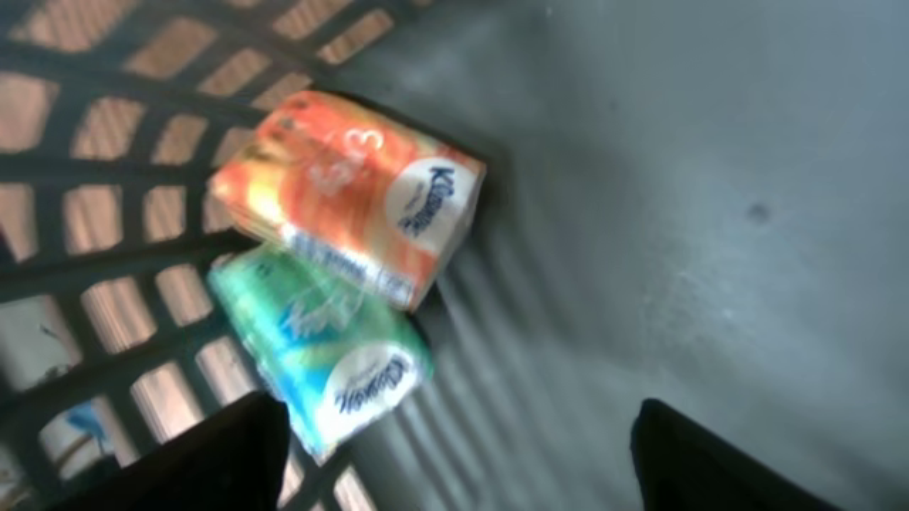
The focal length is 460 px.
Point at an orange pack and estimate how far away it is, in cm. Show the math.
Location: (345, 186)
Edges: (252, 142), (457, 242)
Size in the image = sqrt((457 - 252)^2 + (242 - 142)^2) = 228 px
Actual size ≈ 7.5 cm
Depth = focal length * actual size / size in the image = 460 * 7.5 / 228 = 15.1 cm
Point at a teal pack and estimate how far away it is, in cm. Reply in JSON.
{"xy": [335, 347], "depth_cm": 16.3}
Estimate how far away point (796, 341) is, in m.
0.159
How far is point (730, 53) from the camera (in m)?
0.151
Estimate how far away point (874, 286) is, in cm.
15.1
